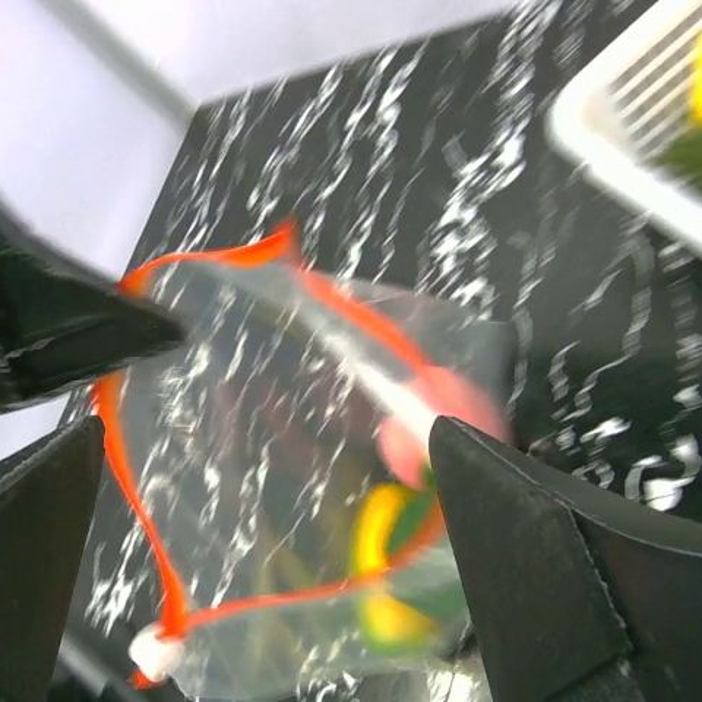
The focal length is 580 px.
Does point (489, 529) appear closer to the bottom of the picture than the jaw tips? Yes.
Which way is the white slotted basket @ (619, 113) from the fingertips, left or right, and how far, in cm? About 22.4 cm to the right.
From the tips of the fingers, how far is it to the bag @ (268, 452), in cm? It's 38.6 cm.
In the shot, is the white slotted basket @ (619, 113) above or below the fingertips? The white slotted basket @ (619, 113) appears above the fingertips in the shot.
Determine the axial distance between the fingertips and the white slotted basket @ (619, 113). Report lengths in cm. 26.9 cm forward.
